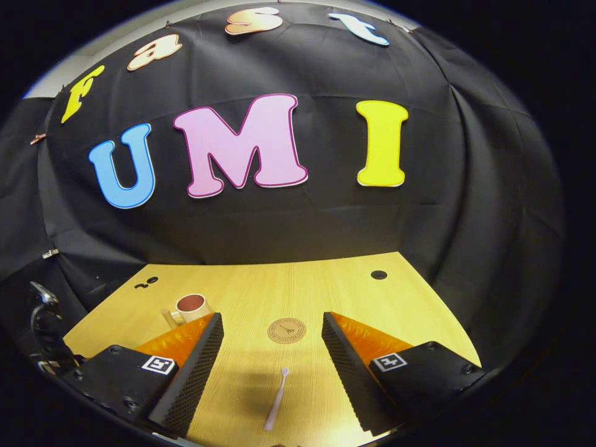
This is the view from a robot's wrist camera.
Operator: camera to the coaster at (286,330) distance pls
Robot: About 40.5 centimeters.
Operator: camera to the spot at pixel (217,184) distance pls
Robot: About 52.9 centimeters.
Operator: camera to the spot at pixel (133,144) distance pls
Robot: About 41.6 centimeters.
Operator: camera to the spot at pixel (192,213) distance pls
Robot: About 57.1 centimeters.
Operator: camera to the spot at pixel (275,315) distance pls
Robot: About 45.8 centimeters.
Operator: camera to the spot at pixel (244,304) distance pls
Robot: About 50.0 centimeters.
Operator: What's the range from the camera to the spot at pixel (263,190)?
Robot: About 55.8 centimeters.
Operator: Camera distance of the spot at pixel (423,246)?
Robot: About 67.3 centimeters.
